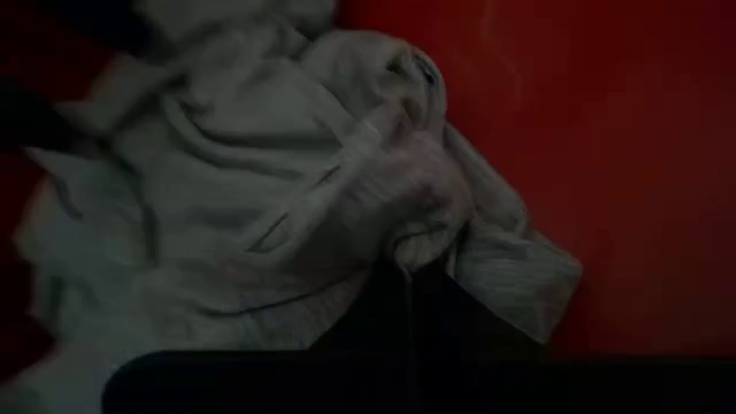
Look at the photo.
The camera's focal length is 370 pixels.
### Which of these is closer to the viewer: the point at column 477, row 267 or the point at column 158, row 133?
point at column 477, row 267

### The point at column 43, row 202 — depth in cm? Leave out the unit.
14.3

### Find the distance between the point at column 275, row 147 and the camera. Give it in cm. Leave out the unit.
12.3

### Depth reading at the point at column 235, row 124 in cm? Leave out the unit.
12.5

